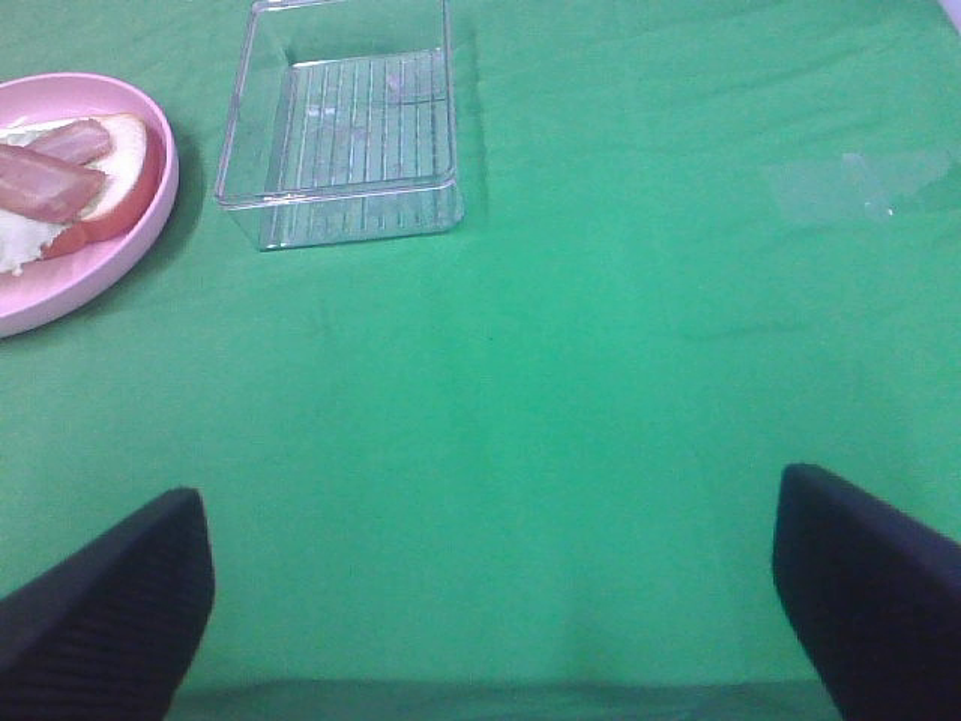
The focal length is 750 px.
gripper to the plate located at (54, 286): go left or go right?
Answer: Left
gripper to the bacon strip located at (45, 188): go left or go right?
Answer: Left
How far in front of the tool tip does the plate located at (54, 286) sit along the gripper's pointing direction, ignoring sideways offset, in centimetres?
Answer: 31.3 centimetres
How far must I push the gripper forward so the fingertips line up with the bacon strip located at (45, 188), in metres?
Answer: 0.342 metres
